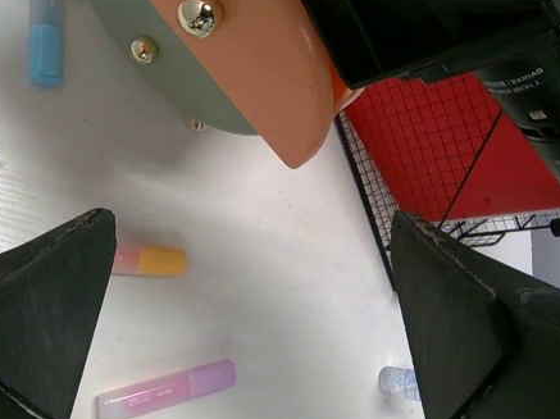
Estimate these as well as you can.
<question>how far in front of the tool tip is the pink-yellow highlighter at [142, 397], along the approach
(Unit: mm) Return JSON.</question>
<answer>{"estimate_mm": 24}</answer>
<question>Tell me the sideways distance I'd have to cover to line up with the pink-yellow highlighter at [142, 397]. (Unit: mm) Return JSON. Positive means right.</question>
<answer>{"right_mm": -93}</answer>
